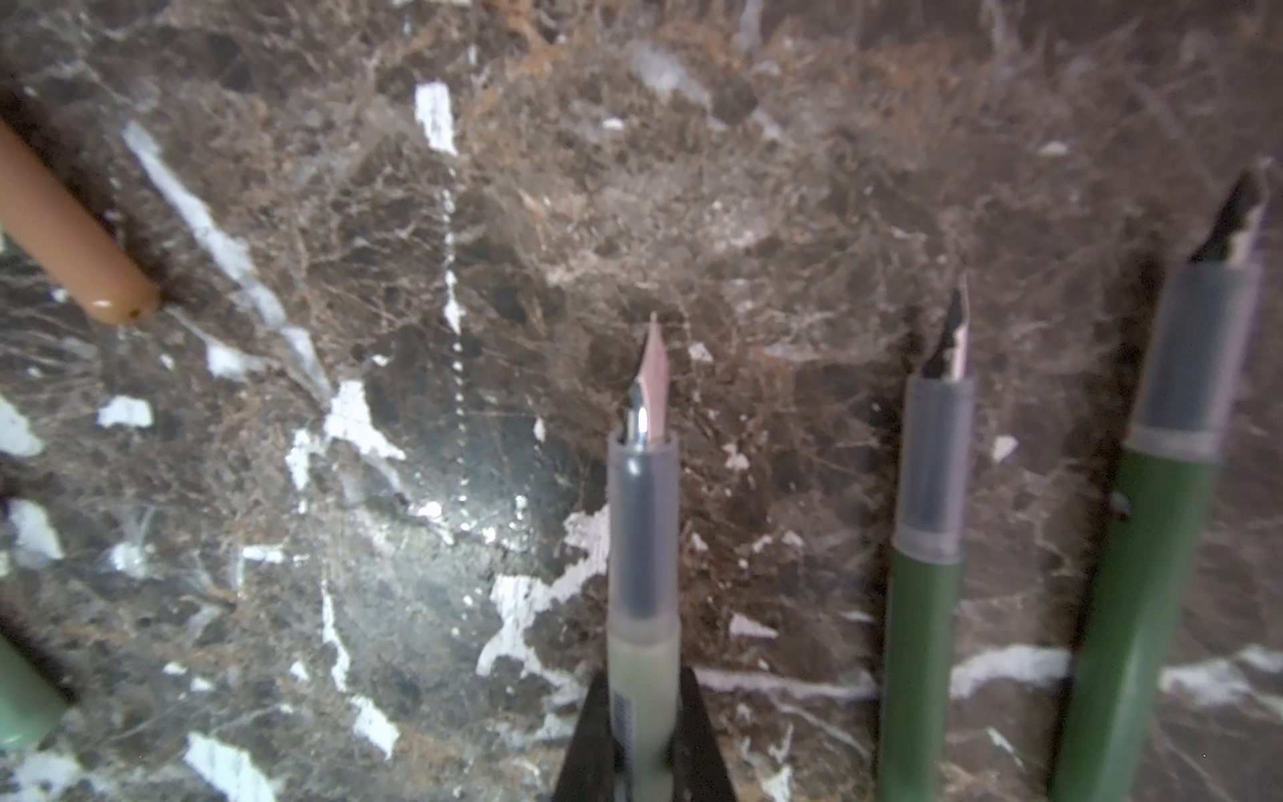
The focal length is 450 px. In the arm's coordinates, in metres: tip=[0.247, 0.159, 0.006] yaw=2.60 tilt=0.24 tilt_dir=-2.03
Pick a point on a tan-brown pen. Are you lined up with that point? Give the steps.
Tan-brown pen: at (117, 302)
Where the gripper would land: (638, 658)
Gap right in the image ≈ -0.095 m
Gap up in the image ≈ 0.068 m
Image right, in the arm's axes = (cos(yaw), sin(yaw)) = (cos(2.60), sin(2.60)) = (-0.857, 0.516)
Image up, in the arm's axes = (-sin(yaw), cos(yaw)) = (-0.516, -0.857)
Move = gap right × image right + gap up × image up = -0.095 × (-0.857, 0.516) + 0.068 × (-0.516, -0.857) = (0.046, -0.107) m
Goal = tip + move = (0.247, 0.159) + (0.046, -0.107) = (0.293, 0.052) m
Length of the move = √(0.046² + (-0.107)²) = 0.116 m
Lined up (within 0.02 m)? 0.116 ≥ 0.02, so no
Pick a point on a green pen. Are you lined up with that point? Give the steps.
Green pen: at (1165, 482)
Where the gripper would land: (638, 658)
Gap right in the image ≈ 0.094 m
Gap up in the image ≈ 0.040 m
Image right, in the arm's axes = (cos(yaw), sin(yaw)) = (cos(2.60), sin(2.60)) = (-0.857, 0.516)
Image up, in the arm's axes = (-sin(yaw), cos(yaw)) = (-0.516, -0.857)
Move = gap right × image right + gap up × image up = 0.094 × (-0.857, 0.516) + 0.040 × (-0.516, -0.857) = (-0.101, 0.014) m
Goal = tip + move = (0.247, 0.159) + (-0.101, 0.014) = (0.146, 0.173) m
Length of the move = √((-0.101)² + 0.014²) = 0.102 m
Lined up (within 0.02 m)? 0.102 ≥ 0.02, so no
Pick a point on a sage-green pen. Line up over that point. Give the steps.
Sage-green pen: at (933, 449)
Where the gripper would land: (638, 658)
Gap right in the image ≈ 0.052 m
Gap up in the image ≈ 0.045 m
Image right, in the arm's axes = (cos(yaw), sin(yaw)) = (cos(2.60), sin(2.60)) = (-0.857, 0.516)
Image up, in the arm's axes = (-sin(yaw), cos(yaw)) = (-0.516, -0.857)
Move = gap right × image right + gap up × image up = 0.052 × (-0.857, 0.516) + 0.045 × (-0.516, -0.857) = (-0.068, -0.012) m
Goal = tip + move = (0.247, 0.159) + (-0.068, -0.012) = (0.179, 0.147) m
Length of the move = √((-0.068)² + (-0.012)²) = 0.069 m
Already lined up (within 0.02 m)? 0.069 ≥ 0.02, so no
